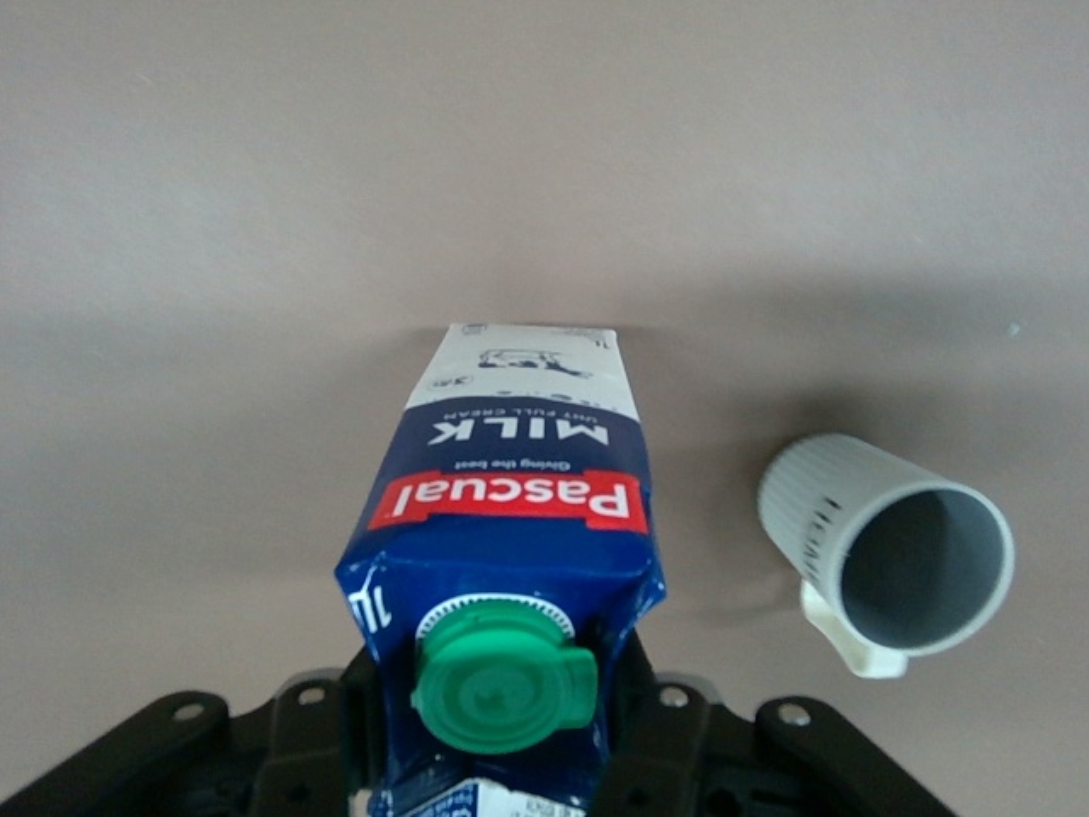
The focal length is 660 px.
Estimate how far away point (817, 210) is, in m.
0.343
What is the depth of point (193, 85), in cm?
31.6
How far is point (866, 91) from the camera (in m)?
0.331
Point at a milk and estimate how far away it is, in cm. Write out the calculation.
Position in the image: (513, 513)
Edge pixels: (337, 572), (659, 566)
Apparent span = sqrt((659 - 337)^2 + (572 - 566)^2) = 322 px
Physical span: about 6.1 cm
Depth = focal length * physical span / apparent span = 660 * 6.1 / 322 = 12.5 cm
